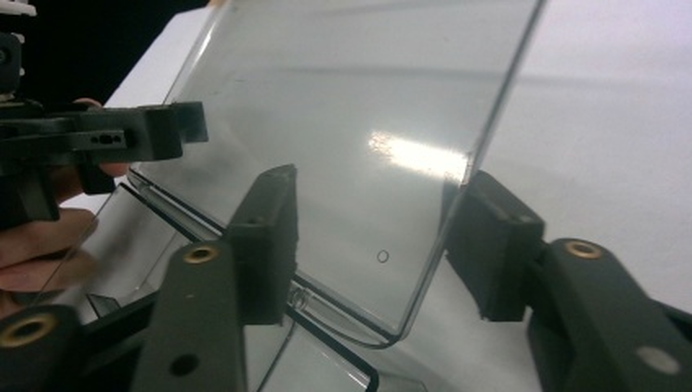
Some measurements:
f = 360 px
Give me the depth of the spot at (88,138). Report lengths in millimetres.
153 mm

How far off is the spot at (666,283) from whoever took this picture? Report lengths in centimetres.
9.3 cm

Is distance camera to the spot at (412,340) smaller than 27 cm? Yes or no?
yes

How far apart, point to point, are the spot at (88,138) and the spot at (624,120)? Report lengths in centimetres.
20.8 cm

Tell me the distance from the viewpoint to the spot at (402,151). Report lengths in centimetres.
14.6 cm

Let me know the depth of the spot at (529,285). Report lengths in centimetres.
7.0 cm

